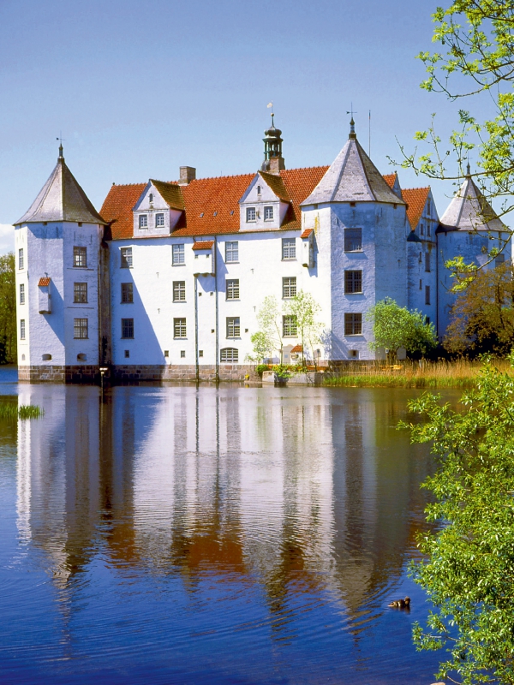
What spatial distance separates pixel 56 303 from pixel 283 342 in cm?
1630

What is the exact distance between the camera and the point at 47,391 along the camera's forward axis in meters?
47.9

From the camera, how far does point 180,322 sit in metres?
62.7

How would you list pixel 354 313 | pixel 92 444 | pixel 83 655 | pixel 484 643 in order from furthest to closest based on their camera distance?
pixel 354 313 → pixel 92 444 → pixel 83 655 → pixel 484 643

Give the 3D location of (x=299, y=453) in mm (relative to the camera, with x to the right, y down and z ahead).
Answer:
(909, 2379, 19094)

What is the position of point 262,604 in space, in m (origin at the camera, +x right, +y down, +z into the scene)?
(0.05, 2.49, 8.47)

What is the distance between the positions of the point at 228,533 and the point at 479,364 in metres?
37.4

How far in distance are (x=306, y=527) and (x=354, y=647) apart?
13.9 ft

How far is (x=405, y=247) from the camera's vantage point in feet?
192

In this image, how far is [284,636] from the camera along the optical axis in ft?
25.2

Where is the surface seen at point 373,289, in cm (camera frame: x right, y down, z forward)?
(740, -333, 5631)

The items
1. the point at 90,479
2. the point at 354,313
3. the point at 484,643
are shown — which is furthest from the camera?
the point at 354,313

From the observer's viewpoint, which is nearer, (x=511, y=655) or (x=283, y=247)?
(x=511, y=655)

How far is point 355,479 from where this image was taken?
50.9ft

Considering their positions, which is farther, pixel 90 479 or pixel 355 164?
pixel 355 164

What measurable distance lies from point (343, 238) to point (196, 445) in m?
37.7

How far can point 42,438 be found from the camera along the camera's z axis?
72.9ft

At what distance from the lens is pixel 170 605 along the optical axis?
8430mm

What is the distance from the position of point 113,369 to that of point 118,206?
12.3 m

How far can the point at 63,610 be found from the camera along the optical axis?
8.32m

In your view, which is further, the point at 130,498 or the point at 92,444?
the point at 92,444

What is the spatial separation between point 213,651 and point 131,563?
8.88 ft

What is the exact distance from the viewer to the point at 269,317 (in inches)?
2322
